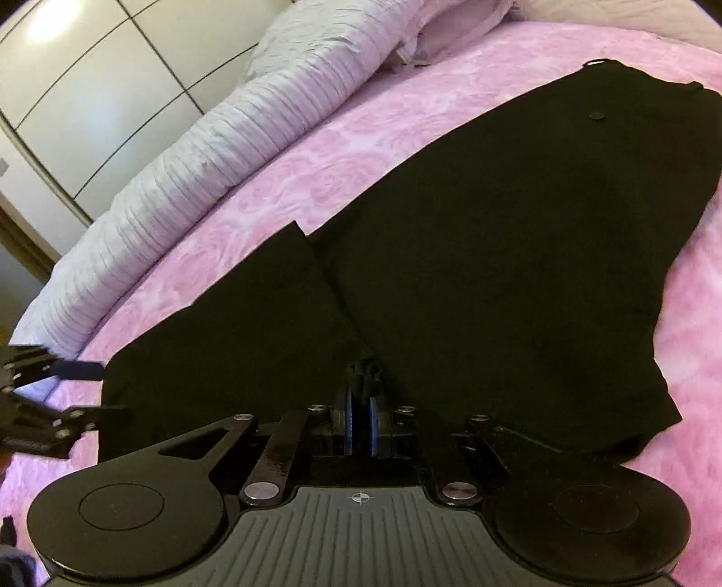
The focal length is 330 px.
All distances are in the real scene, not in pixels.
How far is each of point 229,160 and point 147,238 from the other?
0.163m

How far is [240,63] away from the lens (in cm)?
146.0

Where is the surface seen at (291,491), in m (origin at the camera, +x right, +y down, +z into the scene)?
(-0.012, 0.037, 0.062)

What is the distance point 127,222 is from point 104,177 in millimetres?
1664

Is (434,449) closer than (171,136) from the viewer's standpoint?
Yes

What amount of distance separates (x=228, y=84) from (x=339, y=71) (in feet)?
5.157

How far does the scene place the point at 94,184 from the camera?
143.7 cm

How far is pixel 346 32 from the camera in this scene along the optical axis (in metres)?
0.399

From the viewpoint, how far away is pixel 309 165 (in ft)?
1.259

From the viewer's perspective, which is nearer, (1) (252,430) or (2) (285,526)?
(2) (285,526)

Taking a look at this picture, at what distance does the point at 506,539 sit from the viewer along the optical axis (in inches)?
1.69

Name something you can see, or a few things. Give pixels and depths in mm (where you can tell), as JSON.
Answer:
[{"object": "black trousers", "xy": [497, 253]}, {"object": "small button", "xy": [597, 115]}, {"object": "pink rose-patterned bedspread", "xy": [361, 149], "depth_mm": 346}]

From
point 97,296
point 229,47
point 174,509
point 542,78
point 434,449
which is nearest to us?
point 174,509

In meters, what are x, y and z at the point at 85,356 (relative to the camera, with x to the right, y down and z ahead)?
(-0.439, 0.068, 0.426)

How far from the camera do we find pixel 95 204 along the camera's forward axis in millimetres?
1504

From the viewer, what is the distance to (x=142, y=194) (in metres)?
0.403

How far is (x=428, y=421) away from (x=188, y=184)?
0.467 metres

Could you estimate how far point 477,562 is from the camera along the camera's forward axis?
1.58 inches
